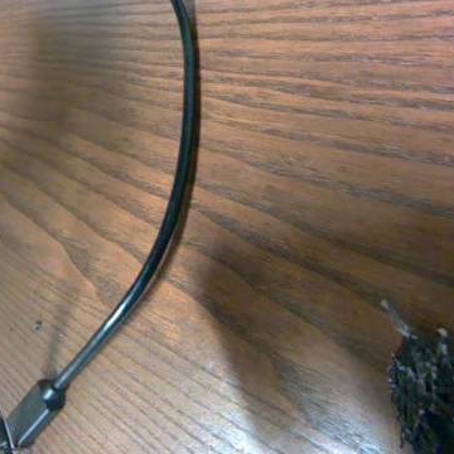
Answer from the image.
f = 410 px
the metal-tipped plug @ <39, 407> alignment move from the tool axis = Left: 5.9 cm, down: 6.5 cm.
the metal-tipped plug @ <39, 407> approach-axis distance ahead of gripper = 4.8 cm.
